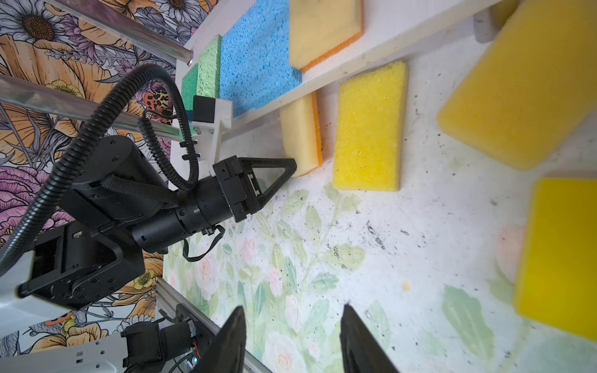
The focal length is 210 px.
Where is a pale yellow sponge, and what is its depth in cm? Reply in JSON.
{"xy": [372, 96], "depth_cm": 21.9}
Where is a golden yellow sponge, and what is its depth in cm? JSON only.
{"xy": [525, 96], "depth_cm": 13.9}
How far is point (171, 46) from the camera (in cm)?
41.1
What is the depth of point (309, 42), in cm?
19.0
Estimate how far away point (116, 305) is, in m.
0.636
